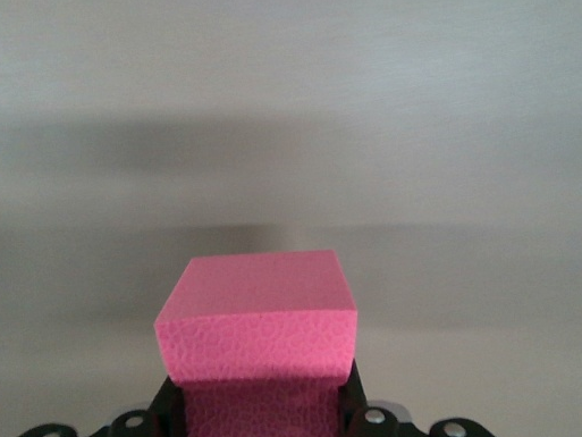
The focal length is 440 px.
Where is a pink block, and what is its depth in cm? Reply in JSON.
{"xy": [255, 329], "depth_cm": 12.6}
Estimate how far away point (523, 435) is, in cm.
28.8
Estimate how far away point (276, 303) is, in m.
0.130
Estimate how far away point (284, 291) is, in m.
0.140
